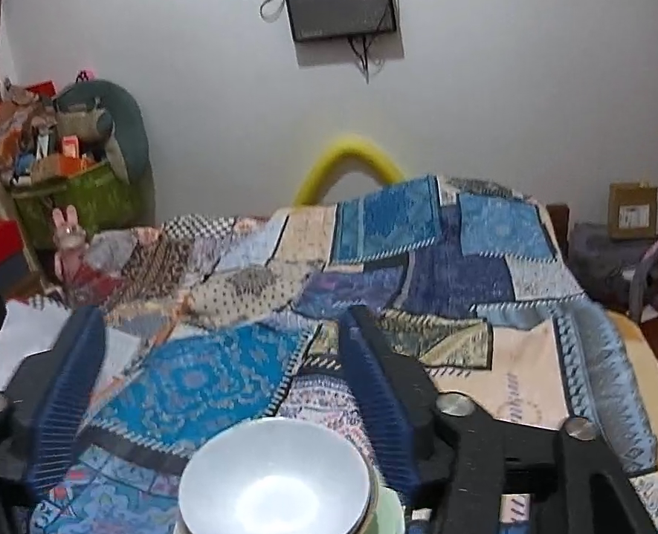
**In terms of distance from the camera, by what margin does the spot at pixel column 76, row 192 exceed the spot at pixel column 273, row 387? Round it. Reply in plain English.**
3 ft behind.

**For this image, determine the depth of the spot at pixel column 91, row 218. Round it. Reply in plain English.**
I'd say 5 ft.

**how far apart the spot at pixel column 91, row 218 and the spot at pixel column 74, row 293
Round it. Reply in plain English.**
2 ft or so.

